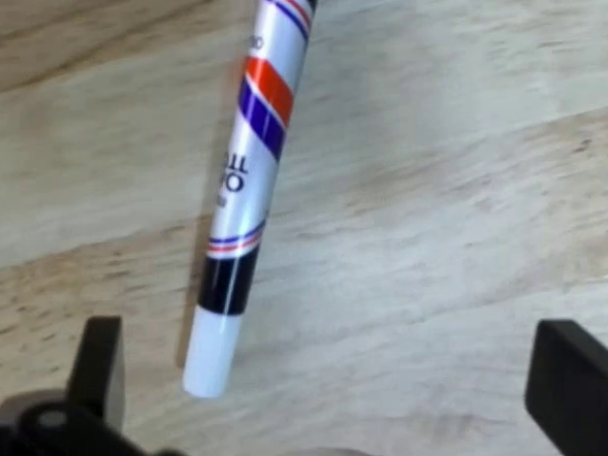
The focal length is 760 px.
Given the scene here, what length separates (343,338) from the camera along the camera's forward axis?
0.799 ft

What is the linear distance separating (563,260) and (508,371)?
39 mm

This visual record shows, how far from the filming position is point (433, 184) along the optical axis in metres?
0.234

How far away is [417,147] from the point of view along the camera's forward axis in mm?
230

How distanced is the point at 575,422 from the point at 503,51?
0.115 m

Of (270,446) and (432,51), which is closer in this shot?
(432,51)

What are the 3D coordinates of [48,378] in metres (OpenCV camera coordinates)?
(-0.083, 0.049, 0.235)

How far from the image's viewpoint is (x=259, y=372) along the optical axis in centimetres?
24.3

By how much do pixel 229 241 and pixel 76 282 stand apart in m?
0.051

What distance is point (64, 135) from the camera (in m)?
0.215

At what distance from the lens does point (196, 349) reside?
229mm

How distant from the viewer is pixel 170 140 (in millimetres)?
220

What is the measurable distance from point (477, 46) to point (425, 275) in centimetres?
6.9

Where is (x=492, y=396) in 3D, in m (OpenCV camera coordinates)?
(0.060, 0.055, 0.255)

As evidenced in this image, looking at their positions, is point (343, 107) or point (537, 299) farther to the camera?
point (537, 299)

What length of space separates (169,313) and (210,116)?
6.3 cm

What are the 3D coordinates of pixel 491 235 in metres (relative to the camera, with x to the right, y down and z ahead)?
(0.056, 0.003, 0.240)

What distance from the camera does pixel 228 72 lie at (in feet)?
0.712

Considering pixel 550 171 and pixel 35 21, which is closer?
pixel 35 21

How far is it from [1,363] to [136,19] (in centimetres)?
11.6

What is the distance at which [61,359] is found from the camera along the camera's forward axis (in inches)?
9.20
